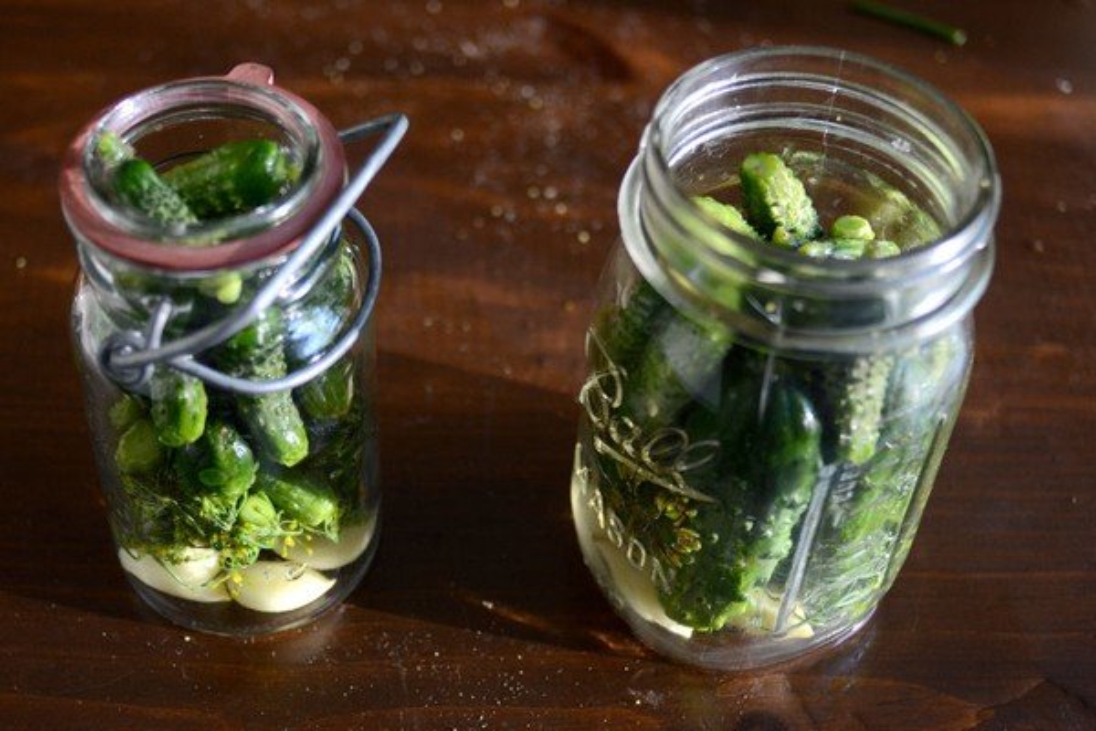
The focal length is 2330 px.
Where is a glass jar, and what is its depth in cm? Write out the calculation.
Location: (780, 355)
Edges: (704, 662), (846, 53)
Apparent size = √((846 − 704)² + (662 − 53)²) = 625 px
Physical size ≈ 14.8 cm
Depth = focal length × physical size / apparent size = 2330 × 14.8 / 625 = 55.2 cm
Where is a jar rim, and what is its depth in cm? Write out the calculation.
Location: (788, 265)
Edges: (623, 185), (992, 258)
Apparent size = √((992 − 623)² + (258 − 185)²) = 376 px
Physical size ≈ 8.4 cm
Depth = focal length × physical size / apparent size = 2330 × 8.4 / 376 = 52.1 cm
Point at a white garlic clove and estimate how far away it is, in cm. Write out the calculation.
Location: (179, 574)
Edges: (119, 561), (223, 585)
Apparent size = √((223 − 119)² + (585 − 561)²) = 107 px
Physical size ≈ 2.7 cm
Depth = focal length × physical size / apparent size = 2330 × 2.7 / 107 = 58.8 cm
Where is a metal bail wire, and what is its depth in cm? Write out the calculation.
Location: (179, 351)
Edges: (125, 384), (406, 128)
Apparent size = √((406 − 125)² + (384 − 128)²) = 380 px
Physical size ≈ 8.4 cm
Depth = focal length × physical size / apparent size = 2330 × 8.4 / 380 = 51.5 cm
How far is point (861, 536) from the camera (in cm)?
56.6
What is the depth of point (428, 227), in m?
0.693
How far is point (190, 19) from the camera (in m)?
0.762
